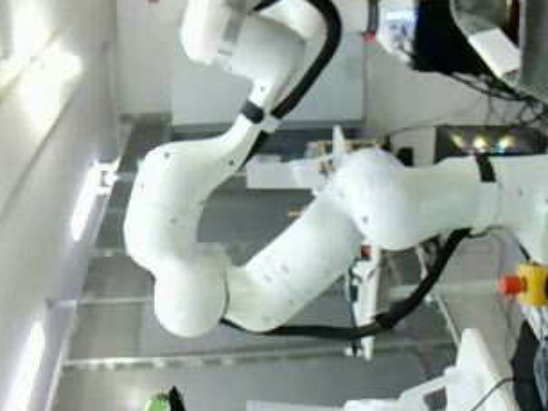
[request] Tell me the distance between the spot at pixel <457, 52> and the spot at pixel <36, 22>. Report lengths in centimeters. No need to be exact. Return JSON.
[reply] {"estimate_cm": 293}
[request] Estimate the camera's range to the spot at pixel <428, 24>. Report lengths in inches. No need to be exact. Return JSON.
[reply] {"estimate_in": 73}
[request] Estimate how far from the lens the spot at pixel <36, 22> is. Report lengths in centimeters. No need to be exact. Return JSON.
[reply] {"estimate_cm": 385}
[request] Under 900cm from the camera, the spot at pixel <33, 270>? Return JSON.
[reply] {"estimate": true}
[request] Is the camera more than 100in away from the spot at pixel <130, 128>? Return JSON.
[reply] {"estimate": true}
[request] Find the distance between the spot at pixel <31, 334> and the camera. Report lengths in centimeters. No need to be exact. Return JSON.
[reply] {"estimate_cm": 348}
